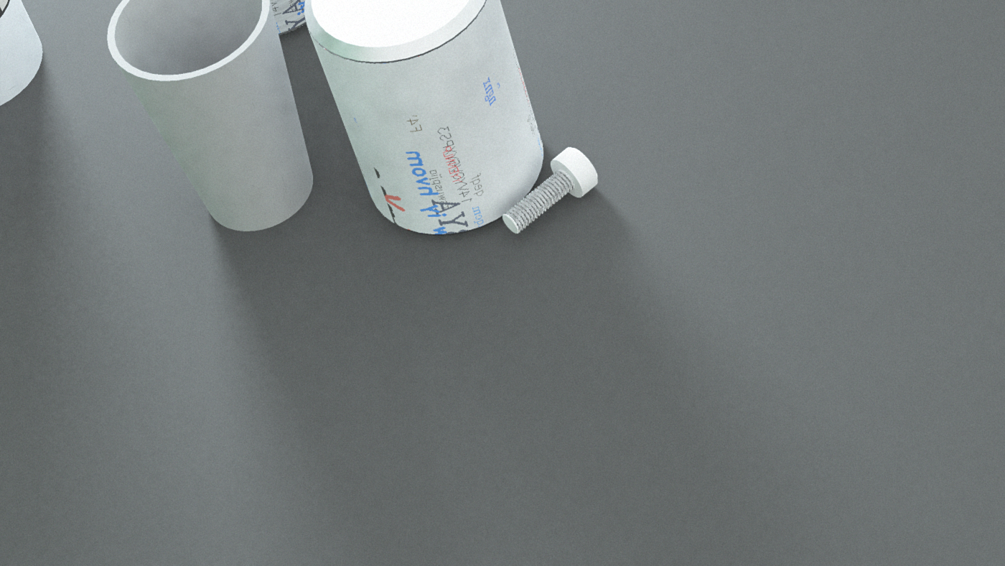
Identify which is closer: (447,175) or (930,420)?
(930,420)

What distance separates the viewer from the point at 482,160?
3.494ft

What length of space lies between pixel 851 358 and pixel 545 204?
0.479 ft

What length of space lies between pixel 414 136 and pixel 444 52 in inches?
1.72

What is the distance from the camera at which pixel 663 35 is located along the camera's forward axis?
1.143m

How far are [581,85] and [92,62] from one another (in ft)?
0.753

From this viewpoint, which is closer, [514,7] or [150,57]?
[150,57]

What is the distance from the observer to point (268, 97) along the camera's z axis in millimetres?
1069

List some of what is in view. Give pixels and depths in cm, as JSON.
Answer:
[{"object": "cup", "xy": [219, 103], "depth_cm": 105.3}]

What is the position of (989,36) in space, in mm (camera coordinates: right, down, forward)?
(199, -101, 1103)

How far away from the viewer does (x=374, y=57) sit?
1016 millimetres

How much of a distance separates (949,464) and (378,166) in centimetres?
25.7

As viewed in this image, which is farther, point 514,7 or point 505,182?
point 514,7

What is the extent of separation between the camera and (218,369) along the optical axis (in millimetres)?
1077

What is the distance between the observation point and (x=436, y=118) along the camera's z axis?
104.0cm

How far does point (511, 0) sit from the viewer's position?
3.861 ft

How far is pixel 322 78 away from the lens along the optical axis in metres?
1.171

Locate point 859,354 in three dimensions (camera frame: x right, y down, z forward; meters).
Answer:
(0.134, 0.027, 1.015)
